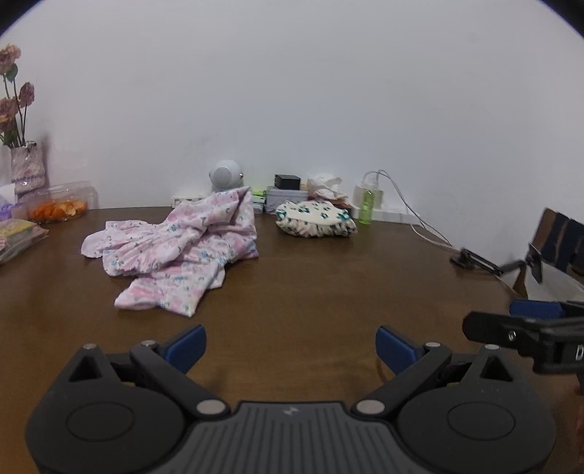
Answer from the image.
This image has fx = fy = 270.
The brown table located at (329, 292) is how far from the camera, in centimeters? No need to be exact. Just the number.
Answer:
36
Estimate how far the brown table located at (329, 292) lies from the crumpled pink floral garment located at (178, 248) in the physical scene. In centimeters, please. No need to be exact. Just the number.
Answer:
20
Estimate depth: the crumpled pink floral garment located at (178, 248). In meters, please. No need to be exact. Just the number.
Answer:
0.33
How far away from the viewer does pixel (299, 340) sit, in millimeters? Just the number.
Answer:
264
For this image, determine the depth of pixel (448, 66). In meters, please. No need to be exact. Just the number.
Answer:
0.59
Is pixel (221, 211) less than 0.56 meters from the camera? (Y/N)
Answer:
Y
